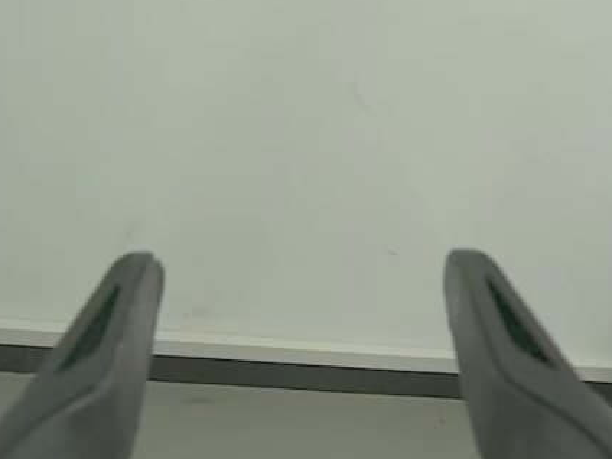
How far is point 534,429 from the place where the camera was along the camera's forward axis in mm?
77

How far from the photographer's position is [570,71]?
67.3cm

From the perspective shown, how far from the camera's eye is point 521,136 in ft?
2.304

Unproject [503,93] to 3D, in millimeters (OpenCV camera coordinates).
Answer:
(189, -131, 677)

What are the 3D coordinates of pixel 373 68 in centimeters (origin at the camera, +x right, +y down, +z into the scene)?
(6.2, -14.9, 65.2)

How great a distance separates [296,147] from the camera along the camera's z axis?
2.248ft

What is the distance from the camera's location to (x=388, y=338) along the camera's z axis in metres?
0.817

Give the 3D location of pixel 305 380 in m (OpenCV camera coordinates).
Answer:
(-0.001, 0.179, 0.830)

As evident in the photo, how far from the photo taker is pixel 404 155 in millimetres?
700

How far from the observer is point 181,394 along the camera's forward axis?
800mm

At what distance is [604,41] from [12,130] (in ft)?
1.842

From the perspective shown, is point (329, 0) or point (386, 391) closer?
point (329, 0)

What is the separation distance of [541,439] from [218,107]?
0.606 m

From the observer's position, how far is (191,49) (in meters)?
0.627

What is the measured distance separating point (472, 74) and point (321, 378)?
38.9cm

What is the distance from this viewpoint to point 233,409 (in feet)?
2.622

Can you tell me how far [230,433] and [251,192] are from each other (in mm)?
268

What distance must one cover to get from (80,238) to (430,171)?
36.3 centimetres

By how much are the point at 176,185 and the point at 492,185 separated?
0.321 meters
